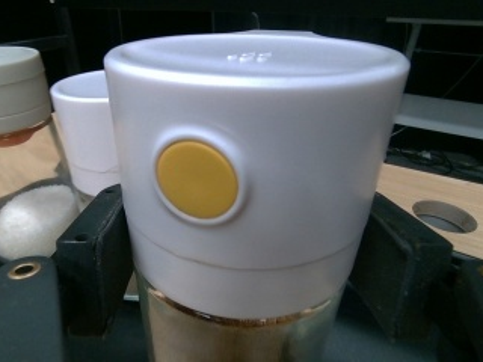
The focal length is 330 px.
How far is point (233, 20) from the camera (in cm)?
126.2
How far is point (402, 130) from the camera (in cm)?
173.0
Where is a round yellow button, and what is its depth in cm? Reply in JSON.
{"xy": [195, 172], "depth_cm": 4.5}
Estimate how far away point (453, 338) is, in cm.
6.1
